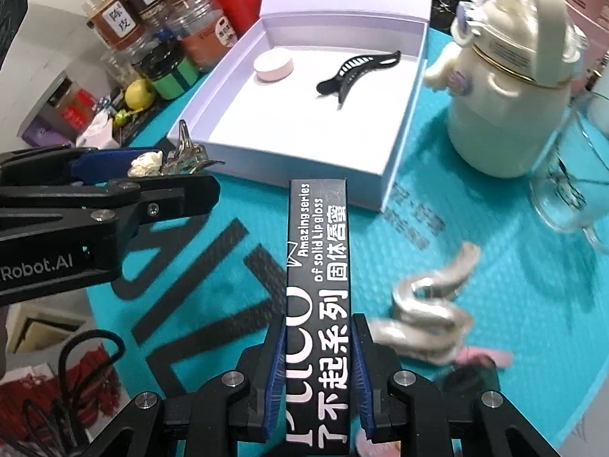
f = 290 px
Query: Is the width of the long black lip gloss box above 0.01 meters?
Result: yes
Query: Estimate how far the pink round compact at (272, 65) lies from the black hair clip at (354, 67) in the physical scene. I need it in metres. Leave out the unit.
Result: 0.102
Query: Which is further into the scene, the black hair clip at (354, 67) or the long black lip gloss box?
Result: black hair clip
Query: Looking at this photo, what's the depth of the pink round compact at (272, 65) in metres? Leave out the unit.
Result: 0.309
